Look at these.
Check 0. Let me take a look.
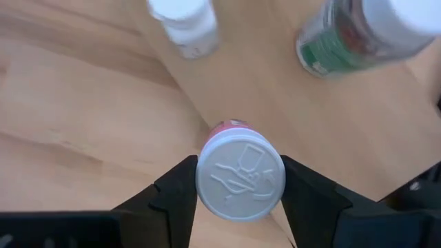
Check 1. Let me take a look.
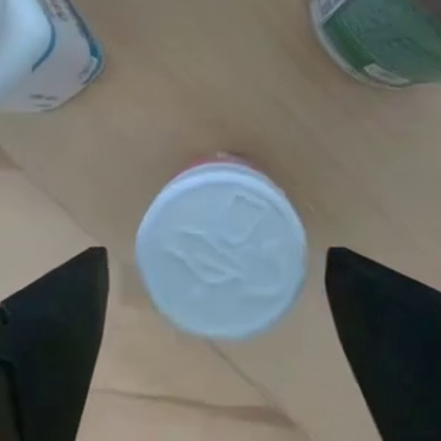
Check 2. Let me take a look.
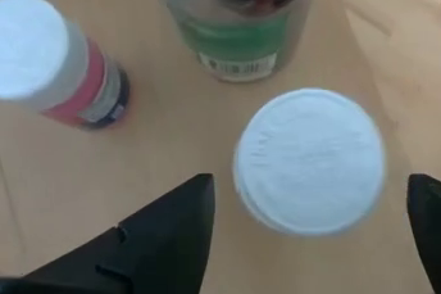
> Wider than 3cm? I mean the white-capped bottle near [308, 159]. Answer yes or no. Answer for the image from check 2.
Yes
